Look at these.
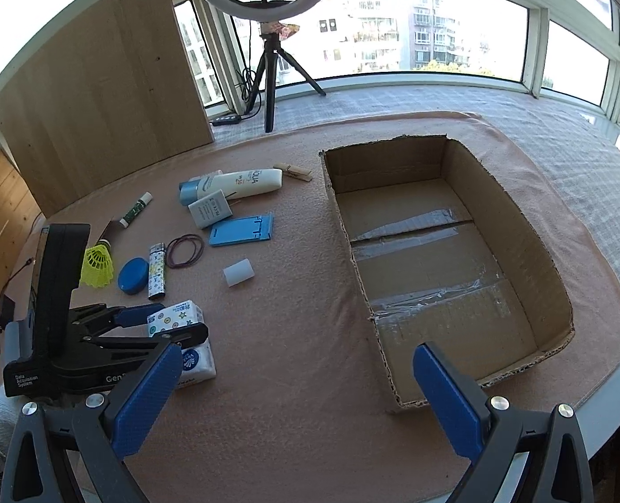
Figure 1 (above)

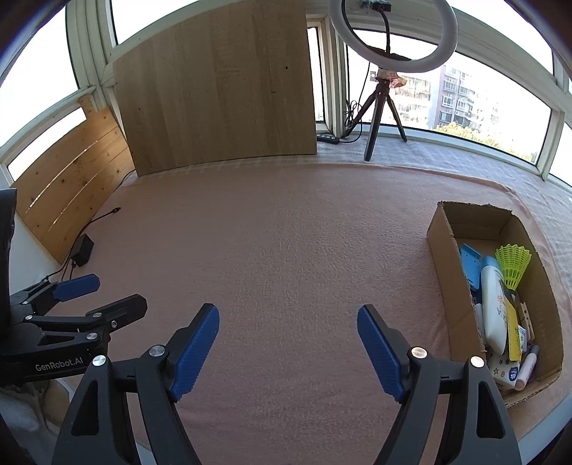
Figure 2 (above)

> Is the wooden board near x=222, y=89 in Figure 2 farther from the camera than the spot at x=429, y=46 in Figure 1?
nope
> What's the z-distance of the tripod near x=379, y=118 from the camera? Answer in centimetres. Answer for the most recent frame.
39.2 cm
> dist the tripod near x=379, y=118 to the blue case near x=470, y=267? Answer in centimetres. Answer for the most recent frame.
35.8 cm
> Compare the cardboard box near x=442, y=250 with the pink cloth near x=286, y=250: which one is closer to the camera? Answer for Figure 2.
the cardboard box
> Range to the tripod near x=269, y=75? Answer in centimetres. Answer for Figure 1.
42.8 cm
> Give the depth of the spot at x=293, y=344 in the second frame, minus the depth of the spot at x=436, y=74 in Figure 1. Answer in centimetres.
-35.8 cm
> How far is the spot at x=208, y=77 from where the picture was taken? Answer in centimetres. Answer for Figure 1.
51.1 cm
